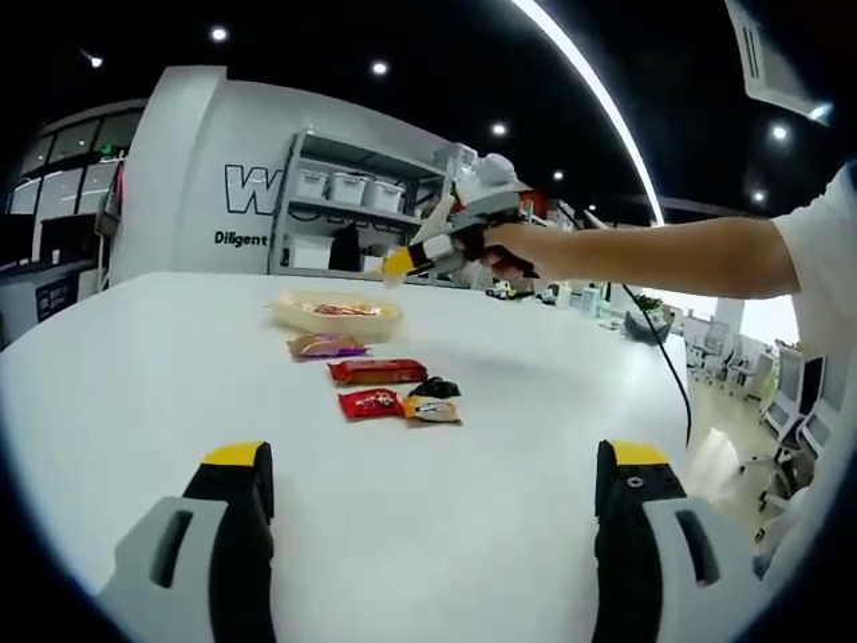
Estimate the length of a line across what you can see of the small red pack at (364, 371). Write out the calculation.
Actual size ≈ 8.6 cm
Endpoints: (331, 371), (426, 371)
Size in the image = 426 − 331 = 95 px
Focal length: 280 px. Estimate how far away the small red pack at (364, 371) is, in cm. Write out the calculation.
Distance from the camera = focal length × actual size ÷ size in the image = 280 × 8.6 ÷ 95 = 25.3 cm
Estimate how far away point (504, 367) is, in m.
0.346
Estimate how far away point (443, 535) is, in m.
0.099
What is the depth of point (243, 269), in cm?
213.3
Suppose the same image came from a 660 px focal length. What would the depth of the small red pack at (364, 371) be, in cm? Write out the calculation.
Distance from the camera = focal length × actual size ÷ size in the image = 660 × 8.6 ÷ 95 = 59.7 cm
